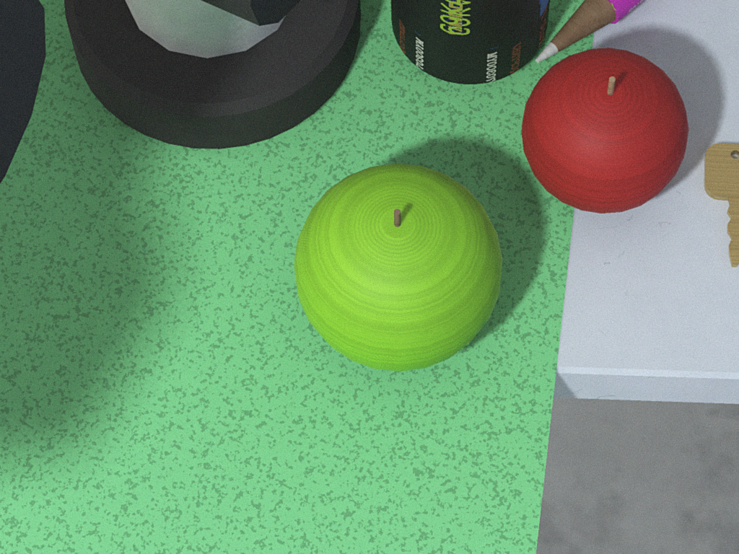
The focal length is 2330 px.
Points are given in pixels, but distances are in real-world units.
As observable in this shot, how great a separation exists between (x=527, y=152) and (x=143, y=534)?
0.702 feet

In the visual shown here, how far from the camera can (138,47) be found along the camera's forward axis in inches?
37.33

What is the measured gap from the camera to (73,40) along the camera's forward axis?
95.5 centimetres

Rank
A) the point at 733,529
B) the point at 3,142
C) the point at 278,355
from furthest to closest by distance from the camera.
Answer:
the point at 733,529, the point at 278,355, the point at 3,142

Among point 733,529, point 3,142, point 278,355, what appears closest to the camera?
point 3,142

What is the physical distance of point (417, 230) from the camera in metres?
0.867

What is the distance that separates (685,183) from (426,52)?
0.120 m

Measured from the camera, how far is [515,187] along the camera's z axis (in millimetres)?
957

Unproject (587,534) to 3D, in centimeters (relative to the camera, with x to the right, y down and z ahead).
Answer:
(16.5, 19.4, 175.7)

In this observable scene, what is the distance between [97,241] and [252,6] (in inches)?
5.61

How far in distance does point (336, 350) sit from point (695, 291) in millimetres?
150

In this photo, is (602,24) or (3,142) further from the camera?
(602,24)

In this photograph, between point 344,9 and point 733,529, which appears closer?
point 344,9

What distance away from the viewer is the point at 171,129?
95.2cm

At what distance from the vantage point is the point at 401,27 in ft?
3.156

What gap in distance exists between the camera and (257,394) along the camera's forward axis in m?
0.920

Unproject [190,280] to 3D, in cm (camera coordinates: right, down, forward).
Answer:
(-7.2, 0.2, 94.1)

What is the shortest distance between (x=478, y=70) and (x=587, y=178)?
81 mm

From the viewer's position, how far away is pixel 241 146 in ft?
3.159

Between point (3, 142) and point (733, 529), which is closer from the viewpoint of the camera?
point (3, 142)

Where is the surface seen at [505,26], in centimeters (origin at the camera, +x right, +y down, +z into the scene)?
(5.5, -10.1, 93.5)

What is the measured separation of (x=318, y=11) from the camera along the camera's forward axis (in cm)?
95.4

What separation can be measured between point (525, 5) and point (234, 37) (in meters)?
0.117
